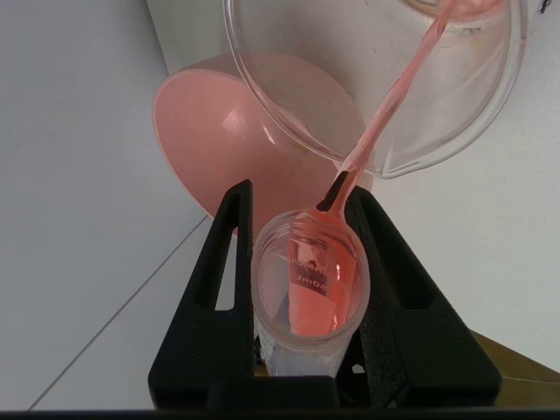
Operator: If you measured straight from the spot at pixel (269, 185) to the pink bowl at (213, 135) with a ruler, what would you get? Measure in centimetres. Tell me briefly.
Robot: Close to 6 centimetres.
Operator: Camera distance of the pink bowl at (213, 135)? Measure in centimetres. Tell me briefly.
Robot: About 28 centimetres.
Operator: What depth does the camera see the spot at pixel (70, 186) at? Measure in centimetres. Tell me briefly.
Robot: About 28 centimetres from the camera.
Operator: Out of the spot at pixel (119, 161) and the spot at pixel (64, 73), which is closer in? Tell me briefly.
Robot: Going with the spot at pixel (64, 73).
